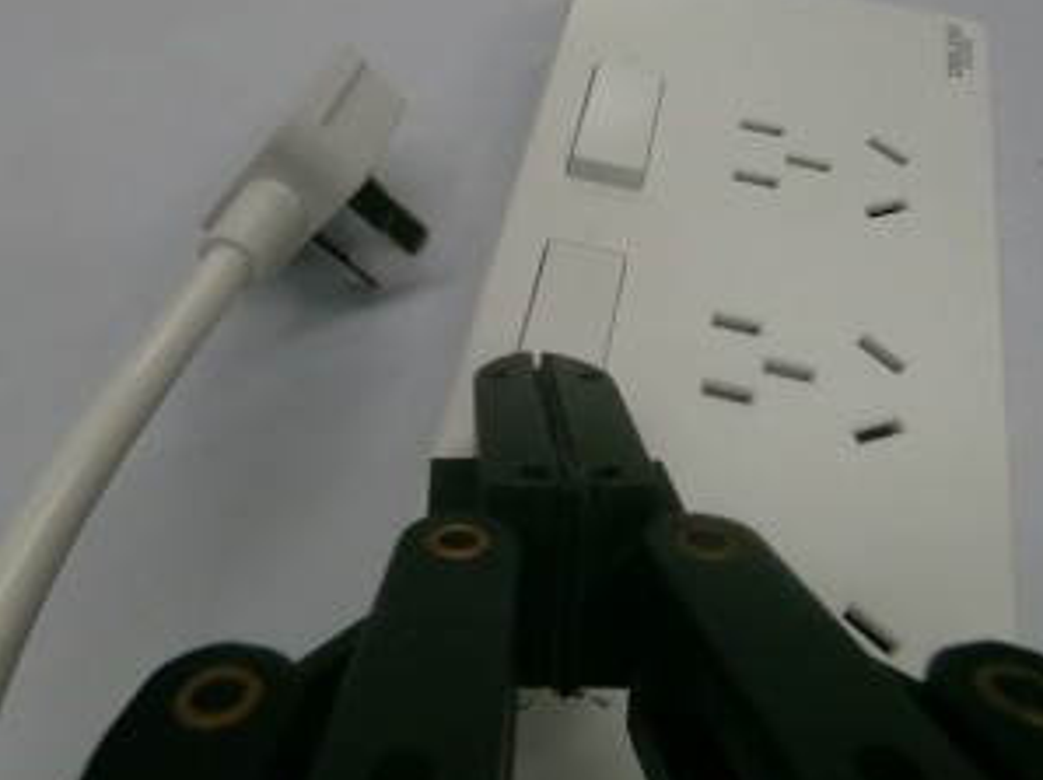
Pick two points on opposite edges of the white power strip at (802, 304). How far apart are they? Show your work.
True size ≈ 8.3 cm
Edge pixels: (510, 217), (999, 364)
Size in pixels = √((999 - 510)² + (364 - 217)²) = 511 px
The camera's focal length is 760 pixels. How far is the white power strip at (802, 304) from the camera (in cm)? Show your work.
Distance from the camera = focal length · true size / size in pixels = 760 · 8.3 / 511 = 12.3 cm
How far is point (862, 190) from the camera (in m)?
0.136
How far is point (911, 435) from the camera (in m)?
0.116
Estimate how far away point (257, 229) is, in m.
0.121
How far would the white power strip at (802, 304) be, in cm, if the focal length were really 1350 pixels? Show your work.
Distance from the camera = focal length · true size / size in pixels = 1350 · 8.3 / 511 = 21.9 cm
